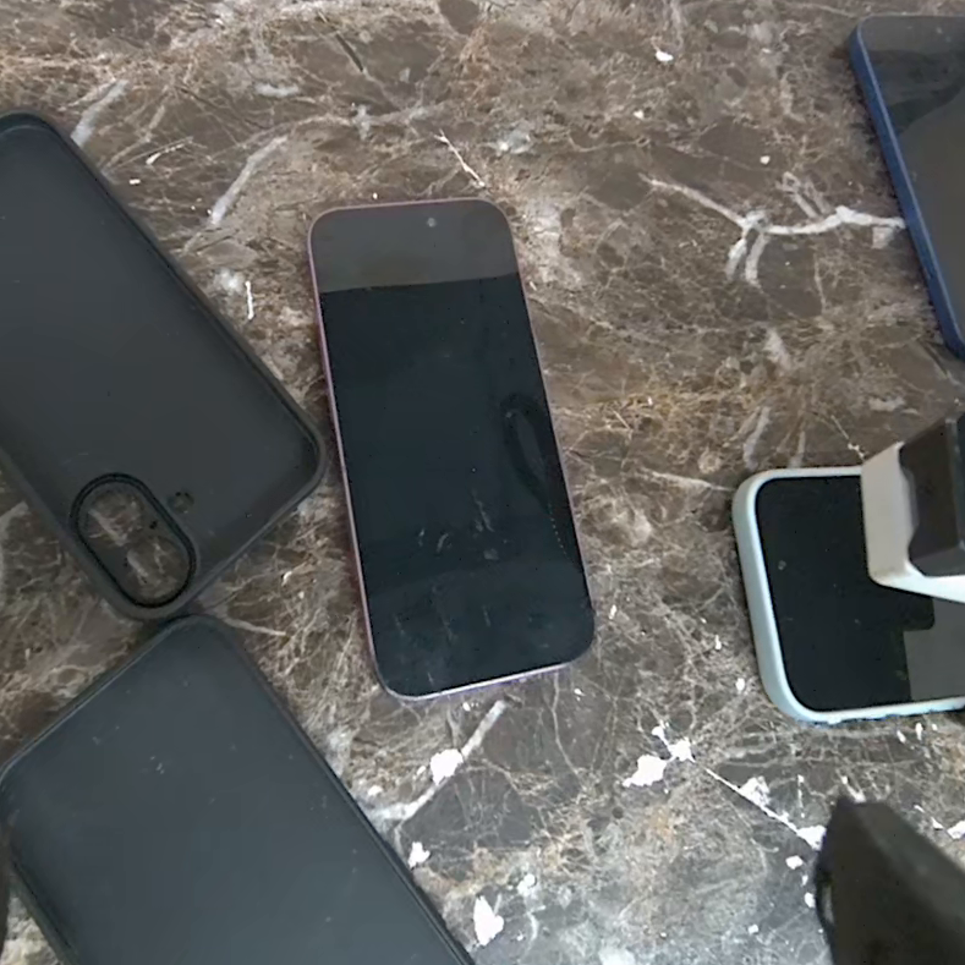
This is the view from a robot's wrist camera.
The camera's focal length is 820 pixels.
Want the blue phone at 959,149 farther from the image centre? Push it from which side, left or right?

Left.

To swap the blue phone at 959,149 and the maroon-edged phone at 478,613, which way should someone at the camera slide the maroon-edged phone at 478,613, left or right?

Right.

